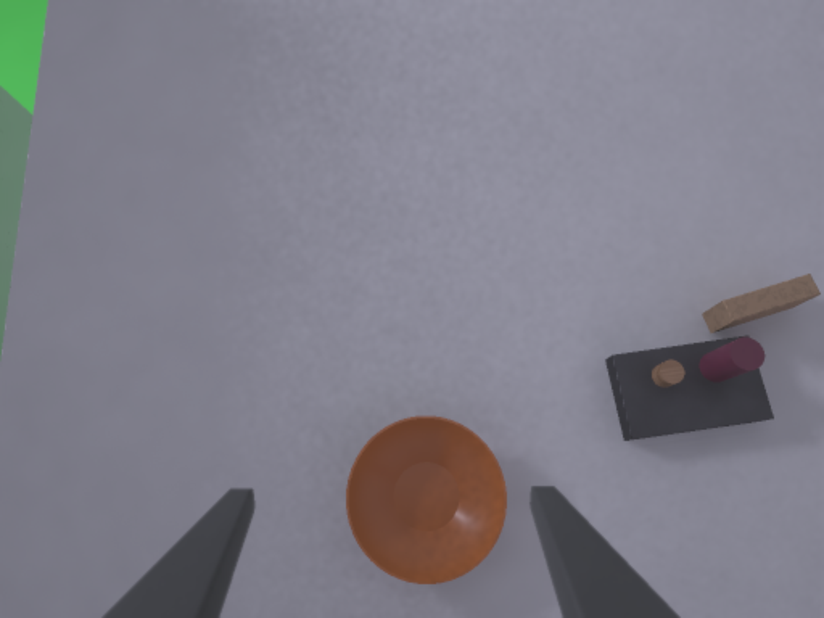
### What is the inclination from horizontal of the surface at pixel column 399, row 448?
41°

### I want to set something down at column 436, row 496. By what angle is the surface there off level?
0°

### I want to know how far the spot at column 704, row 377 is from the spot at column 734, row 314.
1.6 inches

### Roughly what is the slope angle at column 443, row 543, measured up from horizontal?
39°

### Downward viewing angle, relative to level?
74°

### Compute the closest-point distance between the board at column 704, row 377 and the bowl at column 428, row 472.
3.1 inches

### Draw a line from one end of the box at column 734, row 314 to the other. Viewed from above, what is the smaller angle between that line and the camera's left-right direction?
17°

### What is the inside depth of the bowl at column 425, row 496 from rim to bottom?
0.9 inches

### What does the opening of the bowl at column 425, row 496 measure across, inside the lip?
3.4 inches

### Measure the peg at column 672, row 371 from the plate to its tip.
0.5 inches

